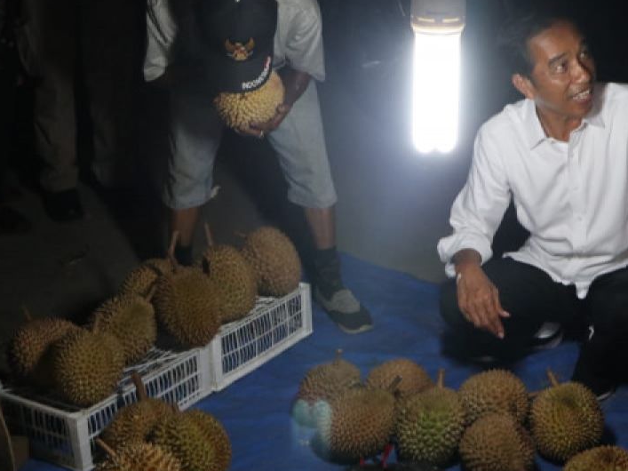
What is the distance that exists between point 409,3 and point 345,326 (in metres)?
1.18

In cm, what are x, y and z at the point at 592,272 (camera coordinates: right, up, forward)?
(88, -12, 315)

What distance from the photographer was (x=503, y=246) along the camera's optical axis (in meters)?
3.76

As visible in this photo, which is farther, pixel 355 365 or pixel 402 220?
pixel 402 220

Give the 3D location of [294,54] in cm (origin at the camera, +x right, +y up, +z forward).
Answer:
(-6, 60, 340)

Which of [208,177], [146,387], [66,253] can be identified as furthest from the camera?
[66,253]

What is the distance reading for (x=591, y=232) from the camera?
3.07 m

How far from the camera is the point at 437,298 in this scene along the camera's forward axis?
151 inches

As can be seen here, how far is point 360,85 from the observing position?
4164 mm

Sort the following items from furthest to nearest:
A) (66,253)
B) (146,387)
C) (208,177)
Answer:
(66,253)
(208,177)
(146,387)

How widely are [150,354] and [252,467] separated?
49cm

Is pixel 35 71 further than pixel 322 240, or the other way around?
pixel 35 71

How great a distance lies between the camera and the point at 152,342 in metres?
3.04

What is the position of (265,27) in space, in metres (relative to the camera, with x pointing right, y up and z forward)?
(-0.14, 0.62, 3.06)

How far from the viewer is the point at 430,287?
392cm

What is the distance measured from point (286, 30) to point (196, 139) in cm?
50

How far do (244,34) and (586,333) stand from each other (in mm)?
1419

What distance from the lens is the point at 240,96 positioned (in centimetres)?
320

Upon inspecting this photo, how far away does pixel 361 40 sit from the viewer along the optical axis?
3.99 metres

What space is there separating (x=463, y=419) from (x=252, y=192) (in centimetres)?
217

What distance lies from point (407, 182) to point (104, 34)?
160cm

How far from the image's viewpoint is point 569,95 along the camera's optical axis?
9.34ft

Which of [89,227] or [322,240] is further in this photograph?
[89,227]
